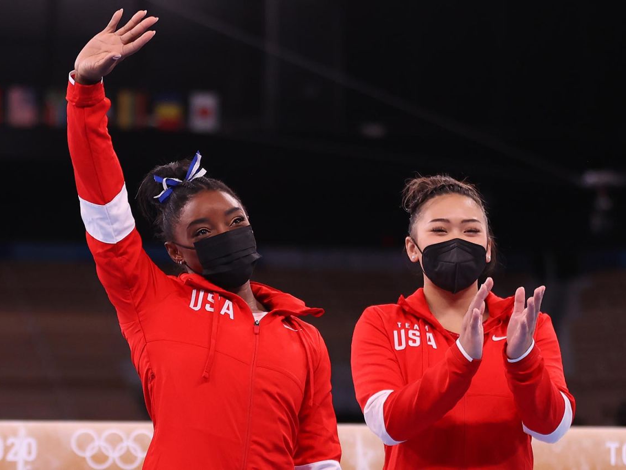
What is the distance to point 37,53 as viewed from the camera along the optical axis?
1483 cm

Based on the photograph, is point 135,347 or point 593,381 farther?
point 593,381

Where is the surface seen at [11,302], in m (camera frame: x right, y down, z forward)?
(-3.71, 0.83, 18.40)

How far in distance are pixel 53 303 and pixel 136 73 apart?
472cm

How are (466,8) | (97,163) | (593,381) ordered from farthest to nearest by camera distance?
(593,381) → (466,8) → (97,163)

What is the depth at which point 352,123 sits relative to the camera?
14.9 meters

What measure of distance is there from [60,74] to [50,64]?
0.15 metres

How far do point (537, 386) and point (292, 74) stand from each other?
36.9 feet

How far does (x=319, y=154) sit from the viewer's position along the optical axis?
15062mm

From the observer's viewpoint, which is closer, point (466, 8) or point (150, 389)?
point (150, 389)

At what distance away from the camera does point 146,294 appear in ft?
11.9

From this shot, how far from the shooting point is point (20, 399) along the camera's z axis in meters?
16.9

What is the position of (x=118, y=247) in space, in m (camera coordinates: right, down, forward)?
(-0.45, 0.03, 3.47)

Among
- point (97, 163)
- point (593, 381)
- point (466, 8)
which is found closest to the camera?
point (97, 163)

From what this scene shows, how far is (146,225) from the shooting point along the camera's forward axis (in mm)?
14018

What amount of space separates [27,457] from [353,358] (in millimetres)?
1772

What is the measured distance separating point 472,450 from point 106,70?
1.33m

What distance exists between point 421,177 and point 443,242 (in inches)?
29.9

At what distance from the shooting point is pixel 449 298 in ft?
14.0

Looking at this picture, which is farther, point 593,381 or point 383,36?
point 593,381

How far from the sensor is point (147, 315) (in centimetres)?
360

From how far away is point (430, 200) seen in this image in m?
4.37

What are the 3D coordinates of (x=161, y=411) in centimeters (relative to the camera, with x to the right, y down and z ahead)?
(-35, 41, 346)
